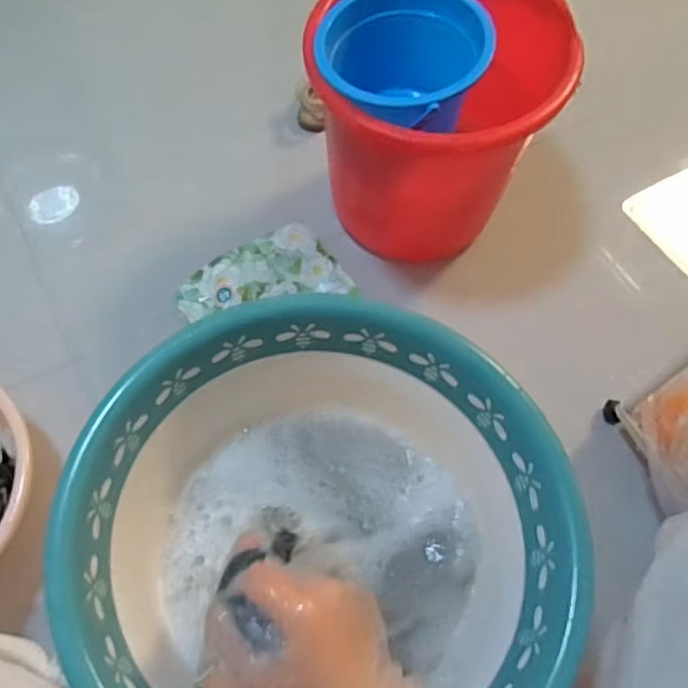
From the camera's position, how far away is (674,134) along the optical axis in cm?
157.8

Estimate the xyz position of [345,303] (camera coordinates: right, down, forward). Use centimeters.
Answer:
(0.0, -3.2, 51.8)

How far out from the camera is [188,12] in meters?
1.987

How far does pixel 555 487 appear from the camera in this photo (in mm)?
468

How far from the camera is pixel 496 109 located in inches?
36.31

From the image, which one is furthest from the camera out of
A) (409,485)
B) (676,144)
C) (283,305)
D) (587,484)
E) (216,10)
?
(216,10)

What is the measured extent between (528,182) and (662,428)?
15.84 inches

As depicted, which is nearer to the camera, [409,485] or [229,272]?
[409,485]

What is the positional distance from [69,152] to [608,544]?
6.086 ft

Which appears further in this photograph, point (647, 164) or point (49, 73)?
point (49, 73)

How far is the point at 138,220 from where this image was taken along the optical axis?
2.195 meters

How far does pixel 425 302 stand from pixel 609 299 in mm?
271

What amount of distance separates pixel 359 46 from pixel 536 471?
29.75 inches

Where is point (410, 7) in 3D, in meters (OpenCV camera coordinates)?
(0.078, -0.404, 0.783)

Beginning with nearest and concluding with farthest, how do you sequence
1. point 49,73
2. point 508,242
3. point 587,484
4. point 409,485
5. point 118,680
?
point 118,680 → point 409,485 → point 587,484 → point 508,242 → point 49,73

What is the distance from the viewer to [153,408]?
493 mm

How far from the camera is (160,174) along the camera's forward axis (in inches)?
85.97

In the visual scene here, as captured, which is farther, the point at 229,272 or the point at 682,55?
the point at 682,55

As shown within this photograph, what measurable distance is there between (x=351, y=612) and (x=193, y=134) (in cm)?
208.0

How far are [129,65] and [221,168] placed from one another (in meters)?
0.443

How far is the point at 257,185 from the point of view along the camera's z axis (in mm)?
2291

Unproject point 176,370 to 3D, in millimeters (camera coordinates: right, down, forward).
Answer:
(-136, 22, 496)

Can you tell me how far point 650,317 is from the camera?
0.921m
